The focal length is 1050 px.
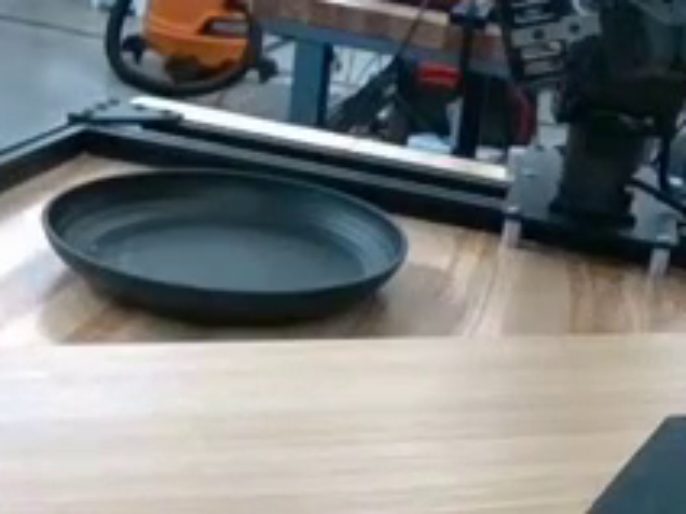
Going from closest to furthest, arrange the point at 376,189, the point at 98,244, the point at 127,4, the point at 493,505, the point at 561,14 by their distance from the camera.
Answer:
1. the point at 493,505
2. the point at 561,14
3. the point at 98,244
4. the point at 376,189
5. the point at 127,4

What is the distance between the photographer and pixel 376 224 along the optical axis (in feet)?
2.302

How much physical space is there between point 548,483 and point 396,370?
9.6cm

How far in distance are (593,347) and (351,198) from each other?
0.286m

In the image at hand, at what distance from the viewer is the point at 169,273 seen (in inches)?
25.17

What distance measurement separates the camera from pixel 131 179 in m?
0.720

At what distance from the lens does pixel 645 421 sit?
0.422 m

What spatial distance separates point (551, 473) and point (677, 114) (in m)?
0.403

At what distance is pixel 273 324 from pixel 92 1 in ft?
17.110

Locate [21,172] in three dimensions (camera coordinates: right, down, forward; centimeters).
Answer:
(-19.9, -5.4, 75.3)

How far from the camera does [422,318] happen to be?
612 millimetres

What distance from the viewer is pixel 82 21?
201.21 inches

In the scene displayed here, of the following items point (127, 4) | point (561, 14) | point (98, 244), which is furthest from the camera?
point (127, 4)

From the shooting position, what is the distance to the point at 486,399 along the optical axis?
17.00 inches

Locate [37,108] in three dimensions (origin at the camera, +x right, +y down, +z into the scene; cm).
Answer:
(-94.3, -47.6, 374.8)

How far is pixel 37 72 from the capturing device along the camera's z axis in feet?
13.721

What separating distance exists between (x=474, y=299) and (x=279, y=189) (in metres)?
0.169

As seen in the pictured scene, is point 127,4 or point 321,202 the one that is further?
point 127,4

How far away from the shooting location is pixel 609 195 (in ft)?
2.417

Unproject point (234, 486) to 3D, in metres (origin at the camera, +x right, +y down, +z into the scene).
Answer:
(-0.033, 0.075, 0.360)

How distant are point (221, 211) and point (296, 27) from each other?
3.730ft

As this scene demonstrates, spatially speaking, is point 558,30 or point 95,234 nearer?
point 558,30
